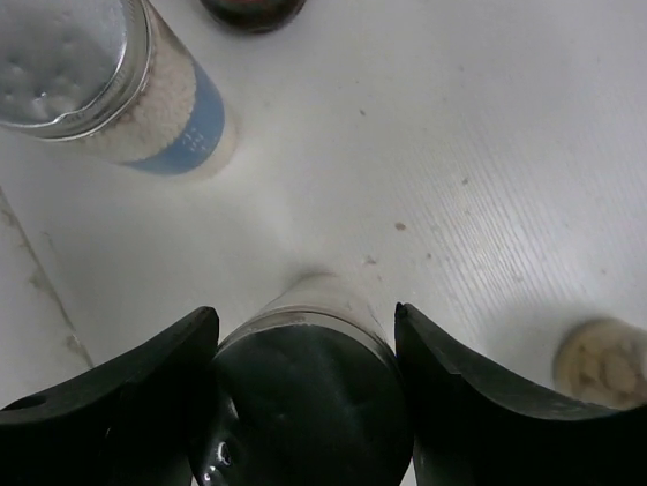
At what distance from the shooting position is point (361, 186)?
10.64 inches

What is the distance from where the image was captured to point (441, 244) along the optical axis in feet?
0.89

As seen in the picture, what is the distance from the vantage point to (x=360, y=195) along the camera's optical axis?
0.27 m

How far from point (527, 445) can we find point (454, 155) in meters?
0.23

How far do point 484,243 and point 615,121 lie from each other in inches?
4.08

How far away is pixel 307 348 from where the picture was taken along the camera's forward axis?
9.9cm

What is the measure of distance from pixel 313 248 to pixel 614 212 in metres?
0.18

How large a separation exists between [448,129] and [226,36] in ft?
0.46

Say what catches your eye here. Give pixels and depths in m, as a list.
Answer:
- silver-lidded shaker (50, 51): 0.124 m
- tabletop (505, 149): 0.269 m
- blue-labelled shaker (171, 126): 0.175 m

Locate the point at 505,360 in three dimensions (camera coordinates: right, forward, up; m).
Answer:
(0.111, 0.274, -0.072)

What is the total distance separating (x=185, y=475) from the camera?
0.11m

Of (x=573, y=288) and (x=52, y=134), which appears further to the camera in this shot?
(x=573, y=288)

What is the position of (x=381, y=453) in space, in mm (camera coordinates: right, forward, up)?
(12, 95, -45)

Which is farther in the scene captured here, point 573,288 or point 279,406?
point 573,288

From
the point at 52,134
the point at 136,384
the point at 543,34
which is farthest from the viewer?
the point at 543,34

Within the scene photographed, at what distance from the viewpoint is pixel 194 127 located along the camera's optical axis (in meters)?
0.20

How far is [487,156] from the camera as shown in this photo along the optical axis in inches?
10.58

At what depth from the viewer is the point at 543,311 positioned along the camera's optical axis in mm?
273
